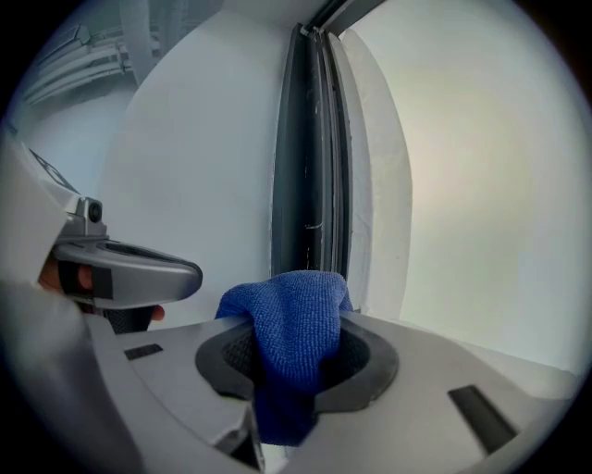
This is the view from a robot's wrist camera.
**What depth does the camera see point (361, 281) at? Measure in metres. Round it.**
0.17 m

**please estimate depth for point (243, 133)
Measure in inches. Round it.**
7 in

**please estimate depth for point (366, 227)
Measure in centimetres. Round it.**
18 cm

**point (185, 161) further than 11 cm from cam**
yes

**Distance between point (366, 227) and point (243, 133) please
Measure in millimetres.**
226 mm

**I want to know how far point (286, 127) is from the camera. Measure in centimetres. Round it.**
17 cm

